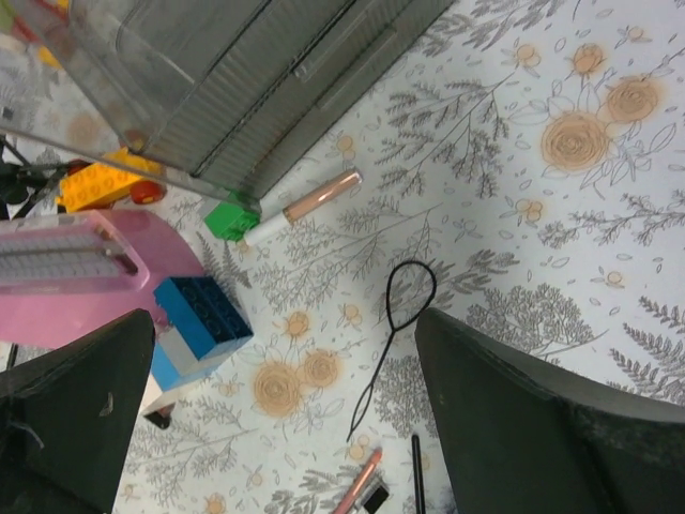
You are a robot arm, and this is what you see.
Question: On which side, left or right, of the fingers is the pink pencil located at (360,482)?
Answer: right

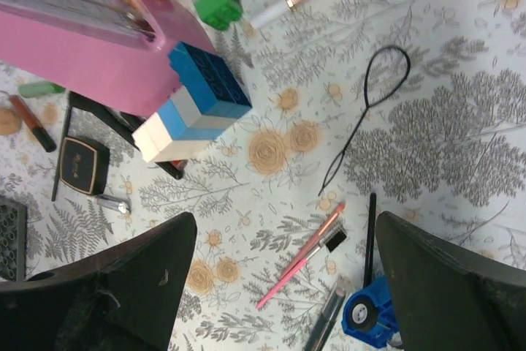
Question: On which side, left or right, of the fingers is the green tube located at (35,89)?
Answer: left

